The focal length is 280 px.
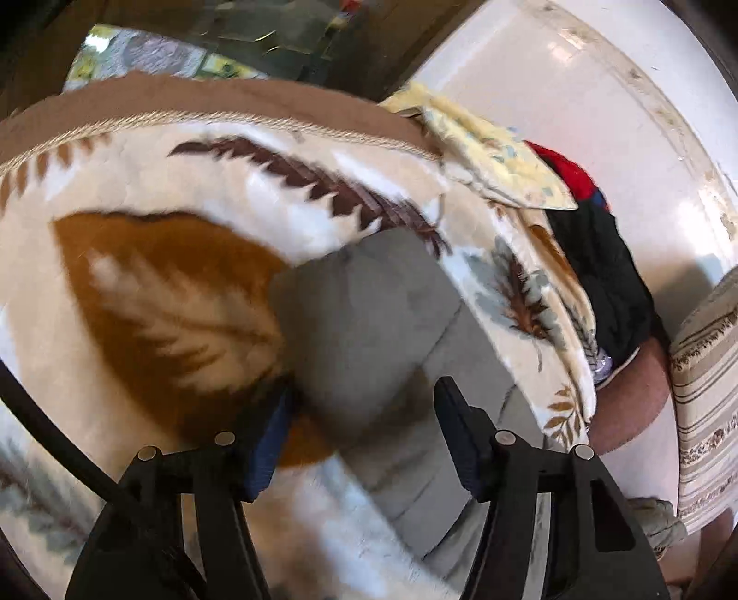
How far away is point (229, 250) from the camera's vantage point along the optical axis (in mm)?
129

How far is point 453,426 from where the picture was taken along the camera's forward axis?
3.71 inches

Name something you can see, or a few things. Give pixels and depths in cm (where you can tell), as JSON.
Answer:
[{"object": "leaf-patterned blanket", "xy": [162, 276], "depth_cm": 10.3}, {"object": "striped cushion", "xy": [705, 416]}]

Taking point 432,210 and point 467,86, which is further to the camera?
point 467,86

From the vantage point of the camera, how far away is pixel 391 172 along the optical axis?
0.827 ft

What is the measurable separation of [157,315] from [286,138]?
0.172 metres

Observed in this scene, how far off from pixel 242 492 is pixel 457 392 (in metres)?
0.084

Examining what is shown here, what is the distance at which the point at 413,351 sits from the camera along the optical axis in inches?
5.65

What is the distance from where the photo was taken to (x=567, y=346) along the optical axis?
11.72 inches

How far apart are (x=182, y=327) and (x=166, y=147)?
4.83 inches

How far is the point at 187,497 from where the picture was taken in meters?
0.074

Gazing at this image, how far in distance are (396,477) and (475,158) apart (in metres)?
0.389

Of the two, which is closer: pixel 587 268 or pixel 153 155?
pixel 153 155

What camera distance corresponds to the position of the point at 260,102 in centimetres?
19.7

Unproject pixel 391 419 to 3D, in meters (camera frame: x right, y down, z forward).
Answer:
(0.011, 0.052, 0.126)

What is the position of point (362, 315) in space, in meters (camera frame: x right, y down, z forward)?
(-0.002, 0.003, 0.134)

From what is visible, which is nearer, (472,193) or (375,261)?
(375,261)

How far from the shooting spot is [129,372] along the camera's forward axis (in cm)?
7.9
